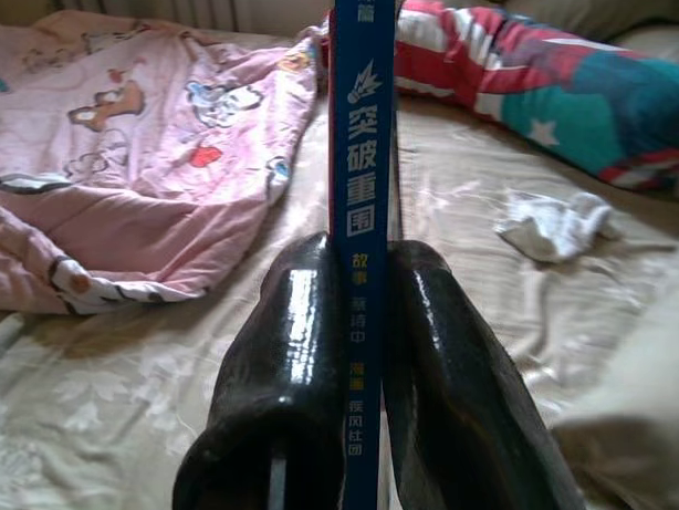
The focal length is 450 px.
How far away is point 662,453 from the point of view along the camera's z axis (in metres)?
0.348

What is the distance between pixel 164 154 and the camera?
29.88 inches

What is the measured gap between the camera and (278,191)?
0.689 metres

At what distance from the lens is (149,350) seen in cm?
50.1

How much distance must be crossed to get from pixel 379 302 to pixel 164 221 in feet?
1.827

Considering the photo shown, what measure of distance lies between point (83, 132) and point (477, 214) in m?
0.756

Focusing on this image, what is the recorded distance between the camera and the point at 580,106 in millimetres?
757

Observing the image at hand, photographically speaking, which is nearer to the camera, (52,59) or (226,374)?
(226,374)

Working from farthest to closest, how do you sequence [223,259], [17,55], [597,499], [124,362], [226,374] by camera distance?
[17,55] > [223,259] > [124,362] > [597,499] > [226,374]

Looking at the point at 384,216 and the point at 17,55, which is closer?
the point at 384,216

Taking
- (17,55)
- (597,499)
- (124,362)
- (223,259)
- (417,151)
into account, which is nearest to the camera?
(597,499)

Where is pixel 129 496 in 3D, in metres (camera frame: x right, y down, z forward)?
(-0.185, 0.212, 0.388)

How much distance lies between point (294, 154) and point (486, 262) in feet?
1.338

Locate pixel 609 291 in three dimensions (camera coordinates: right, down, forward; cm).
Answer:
(37.7, 5.1, 61.2)

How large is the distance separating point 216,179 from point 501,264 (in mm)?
482

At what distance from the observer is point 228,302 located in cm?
56.0

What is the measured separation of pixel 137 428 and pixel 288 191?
1.408 ft

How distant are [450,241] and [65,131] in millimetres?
755

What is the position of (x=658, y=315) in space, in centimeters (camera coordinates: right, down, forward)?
(35.8, 6.8, 49.2)

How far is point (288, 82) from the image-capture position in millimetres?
952

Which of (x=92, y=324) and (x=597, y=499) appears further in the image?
(x=92, y=324)

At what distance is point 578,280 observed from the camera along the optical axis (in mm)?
625

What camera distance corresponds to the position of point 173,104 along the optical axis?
913 mm
